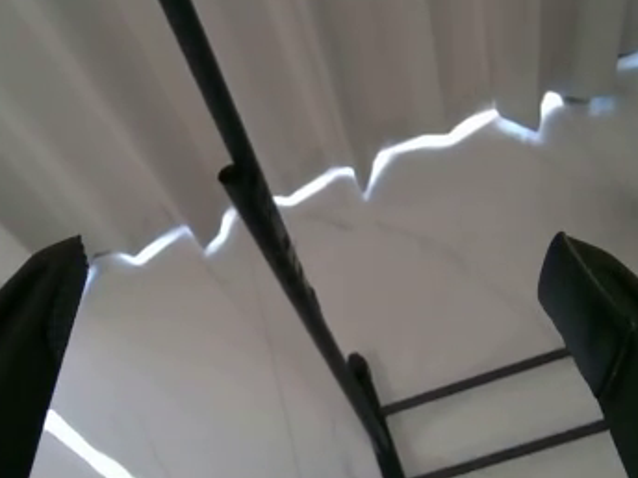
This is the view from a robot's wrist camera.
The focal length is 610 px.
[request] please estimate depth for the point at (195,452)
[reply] Estimated at 1.167 meters.
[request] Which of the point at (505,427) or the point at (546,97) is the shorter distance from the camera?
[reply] Going with the point at (505,427).
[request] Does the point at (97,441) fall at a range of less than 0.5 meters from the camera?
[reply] nope
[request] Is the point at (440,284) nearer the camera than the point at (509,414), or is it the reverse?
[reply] The point at (509,414) is nearer.
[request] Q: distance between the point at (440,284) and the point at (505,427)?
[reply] Close to 0.323 meters.
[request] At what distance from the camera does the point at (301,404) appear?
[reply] About 1.178 meters.
